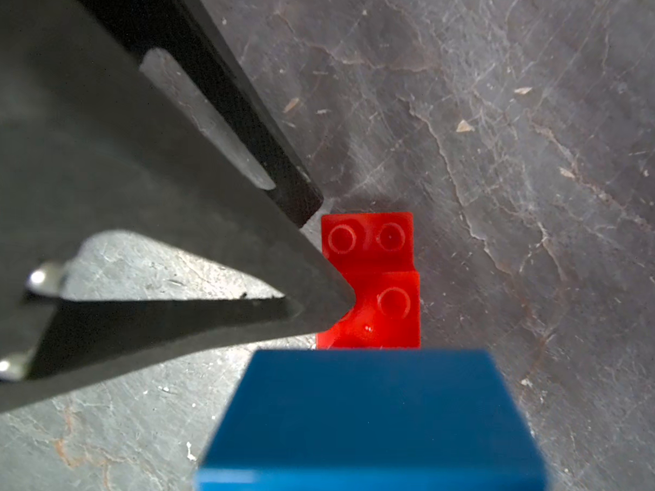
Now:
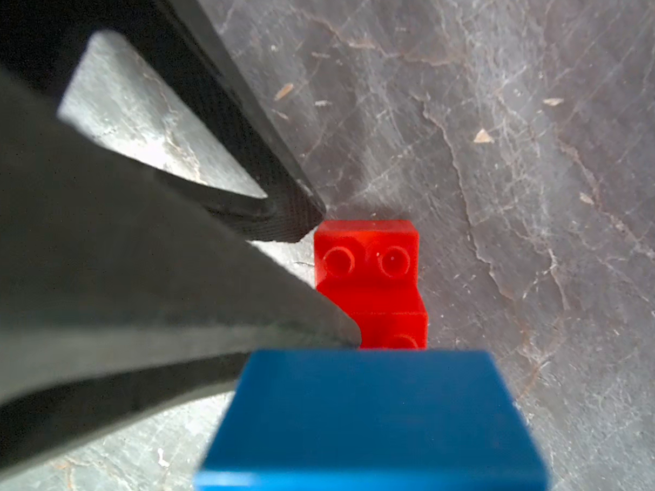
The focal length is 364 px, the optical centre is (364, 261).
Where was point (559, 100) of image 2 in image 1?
[528, 89]
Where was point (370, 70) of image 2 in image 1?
[361, 80]
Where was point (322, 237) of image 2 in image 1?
[327, 219]
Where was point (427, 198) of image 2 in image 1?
[419, 184]
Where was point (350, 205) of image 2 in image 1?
[352, 196]
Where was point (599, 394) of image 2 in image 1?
[611, 366]
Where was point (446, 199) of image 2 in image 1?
[437, 184]
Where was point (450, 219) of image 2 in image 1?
[442, 202]
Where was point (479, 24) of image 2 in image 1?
[450, 34]
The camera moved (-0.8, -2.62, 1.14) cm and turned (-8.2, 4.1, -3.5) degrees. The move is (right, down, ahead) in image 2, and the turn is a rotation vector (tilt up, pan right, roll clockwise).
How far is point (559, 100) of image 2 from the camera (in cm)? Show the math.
Same point in image 1: (528, 89)
Lens distortion: small, but non-square pixels can throw off triangulation
Depth by eye: about 11.8 cm
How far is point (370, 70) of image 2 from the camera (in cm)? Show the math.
Same point in image 1: (361, 80)
Lens distortion: small, but non-square pixels can throw off triangulation
Depth by eye: about 11.5 cm
